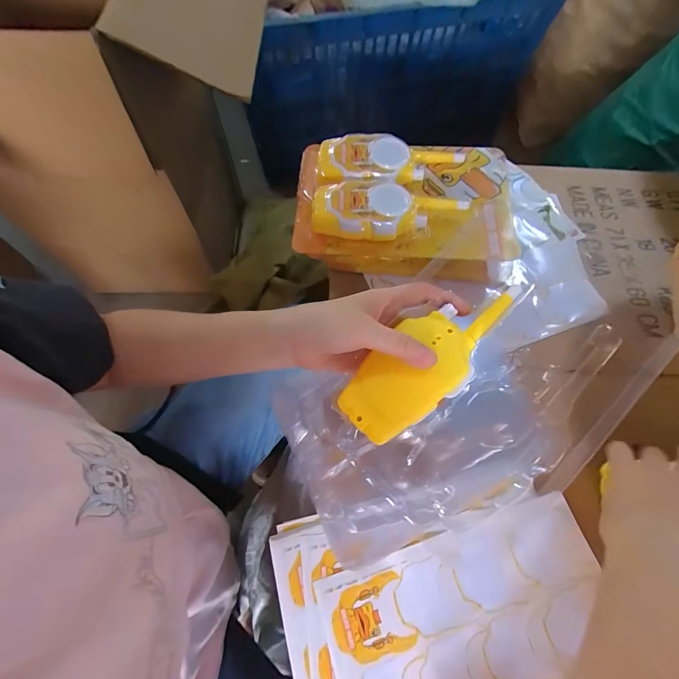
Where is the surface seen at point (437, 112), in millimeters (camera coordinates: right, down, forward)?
(306, -706, 1085)

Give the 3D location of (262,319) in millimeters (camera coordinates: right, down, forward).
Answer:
(-62, -16, 281)

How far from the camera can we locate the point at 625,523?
0.930 feet

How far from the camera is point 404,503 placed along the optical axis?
348 millimetres

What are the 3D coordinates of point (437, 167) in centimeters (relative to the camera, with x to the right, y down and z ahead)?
(12.0, -21.1, 42.9)

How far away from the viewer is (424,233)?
39.2cm

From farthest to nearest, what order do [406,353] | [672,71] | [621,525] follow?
[672,71] → [621,525] → [406,353]

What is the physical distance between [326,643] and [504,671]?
0.16m

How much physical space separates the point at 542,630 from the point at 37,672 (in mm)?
369

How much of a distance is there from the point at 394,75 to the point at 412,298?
36.56 inches

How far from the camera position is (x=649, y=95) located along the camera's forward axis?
2.146ft

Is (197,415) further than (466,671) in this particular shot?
Yes

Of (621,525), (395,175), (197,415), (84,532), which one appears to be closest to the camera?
(84,532)

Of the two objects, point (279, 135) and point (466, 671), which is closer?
point (466, 671)

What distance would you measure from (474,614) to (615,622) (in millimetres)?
133

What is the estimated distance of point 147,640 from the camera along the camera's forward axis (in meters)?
0.19

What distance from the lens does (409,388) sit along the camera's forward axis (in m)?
0.25

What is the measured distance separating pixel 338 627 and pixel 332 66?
3.476 feet

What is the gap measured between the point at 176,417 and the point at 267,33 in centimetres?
79.7

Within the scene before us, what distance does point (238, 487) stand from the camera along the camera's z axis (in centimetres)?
45.2

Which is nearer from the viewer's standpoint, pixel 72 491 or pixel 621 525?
pixel 72 491

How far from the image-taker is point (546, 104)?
1.19 m

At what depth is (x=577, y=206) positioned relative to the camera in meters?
0.51
